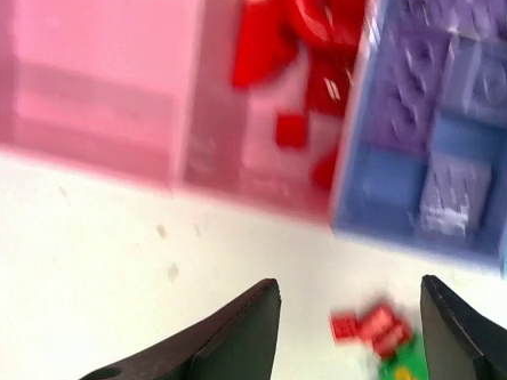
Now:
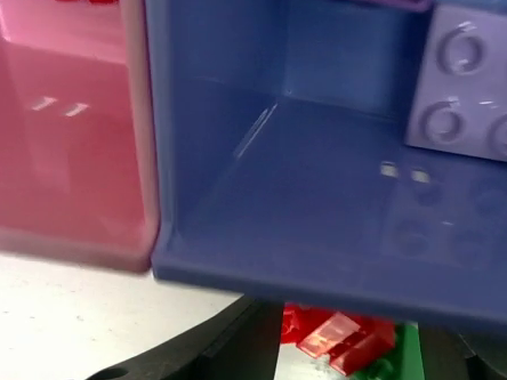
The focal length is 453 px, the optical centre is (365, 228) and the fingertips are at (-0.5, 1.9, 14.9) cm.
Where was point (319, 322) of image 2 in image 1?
[367, 320]
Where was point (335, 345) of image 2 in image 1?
[376, 336]
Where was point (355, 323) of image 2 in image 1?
[389, 321]
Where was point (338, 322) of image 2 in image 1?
[379, 320]
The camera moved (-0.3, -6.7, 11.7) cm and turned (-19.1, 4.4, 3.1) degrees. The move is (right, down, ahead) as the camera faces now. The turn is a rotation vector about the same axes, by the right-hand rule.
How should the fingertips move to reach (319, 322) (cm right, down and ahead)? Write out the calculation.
Same point in image 1: (367, 320)
Lens distortion: small
Without the rotation = (367, 320) rotated by (19.1, -4.4, -3.1) degrees = (333, 168)
Disparity in y = 168 - 322 = -154 px
Pixels from centre = 168 - 228 = -60 px
Depth = (focal length * move down - pixels from centre * move ahead) / disparity = (453 * (-6.7) - (-60) * 11.7) / (-154) = (-3035.1 - (-702)) / (-154) = -2333.1 / (-154) = 15.1 cm
Right of the camera = (x - centre x) * depth / focal length = (319 - 365) * 15.1 / 453 = -1.5 cm
Down from the camera = (y - centre y) * depth / focal length = (322 - 228) * 15.1 / 453 = 3.1 cm
From the fingertips = (right, down, depth) - fingertips = (-1.5, 3.1, 15.1) - (-0.5, 1.9, 14.9) = (-1.0, 1.2, 0.2) cm
Between the fingers? maybe
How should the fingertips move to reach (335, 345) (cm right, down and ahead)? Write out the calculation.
Same point in image 1: (376, 336)
Lens distortion: small
Without the rotation = (376, 336) rotated by (19.1, -4.4, -3.1) degrees = (343, 183)
Disparity in y = 183 - 345 = -162 px
Pixels from centre = 183 - 228 = -45 px
Depth = (focal length * move down - pixels from centre * move ahead) / disparity = (453 * (-6.7) - (-45) * 11.7) / (-162) = (-3035.1 - (-526.5)) / (-162) = -2508.6 / (-162) = 15.5 cm
Right of the camera = (x - centre x) * depth / focal length = (335 - 365) * 15.5 / 453 = -1.0 cm
Down from the camera = (y - centre y) * depth / focal length = (345 - 228) * 15.5 / 453 = 4.0 cm
From the fingertips = (right, down, depth) - fingertips = (-1.0, 4.0, 15.5) - (-0.5, 1.9, 14.9) = (-0.5, 2.1, 0.6) cm
Between the fingers? maybe
